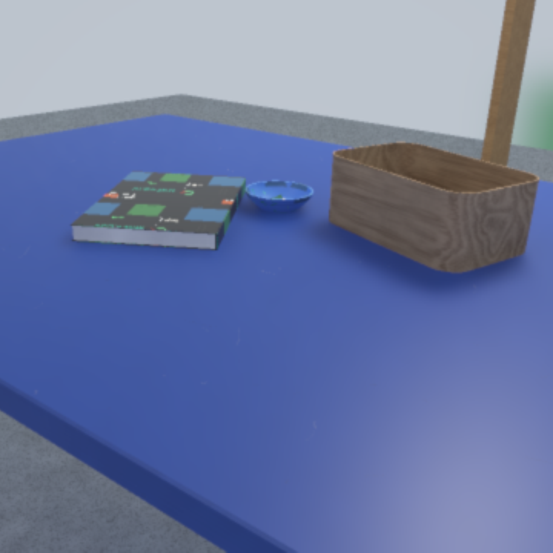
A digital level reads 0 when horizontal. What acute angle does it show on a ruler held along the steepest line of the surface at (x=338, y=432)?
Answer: ~0°
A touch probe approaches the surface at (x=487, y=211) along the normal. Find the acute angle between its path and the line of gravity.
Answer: ~90°
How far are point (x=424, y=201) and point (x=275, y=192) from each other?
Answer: ~11 inches
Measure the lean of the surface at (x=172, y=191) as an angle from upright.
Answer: ~90°
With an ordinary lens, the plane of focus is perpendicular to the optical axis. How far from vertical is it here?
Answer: ~23°
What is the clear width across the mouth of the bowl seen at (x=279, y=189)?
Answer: ~3 inches
